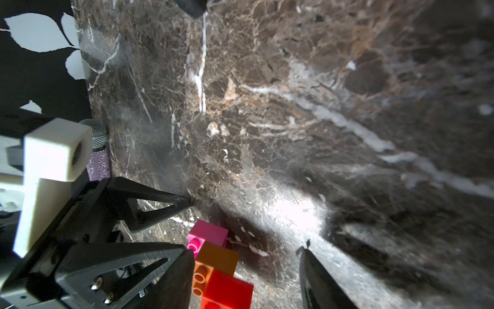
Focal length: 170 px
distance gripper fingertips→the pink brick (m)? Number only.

0.07

